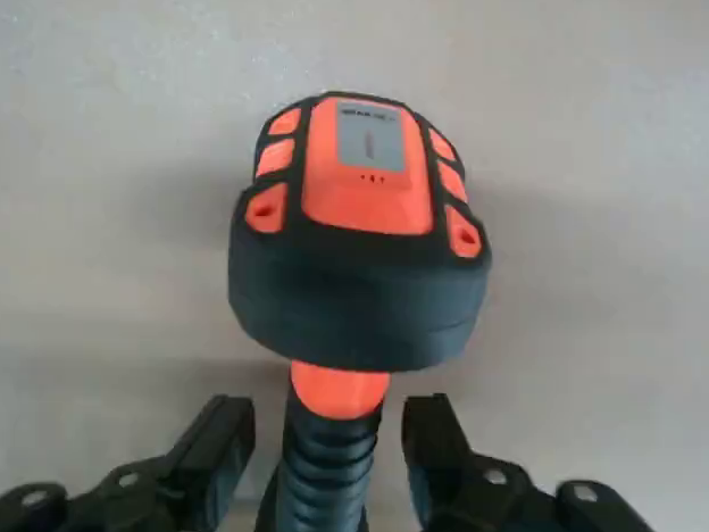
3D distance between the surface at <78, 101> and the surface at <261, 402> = 148 millimeters
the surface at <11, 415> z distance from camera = 204 millimeters
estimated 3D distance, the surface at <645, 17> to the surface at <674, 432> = 204 millimeters
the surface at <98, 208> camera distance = 180 millimeters
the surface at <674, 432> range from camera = 230 millimeters
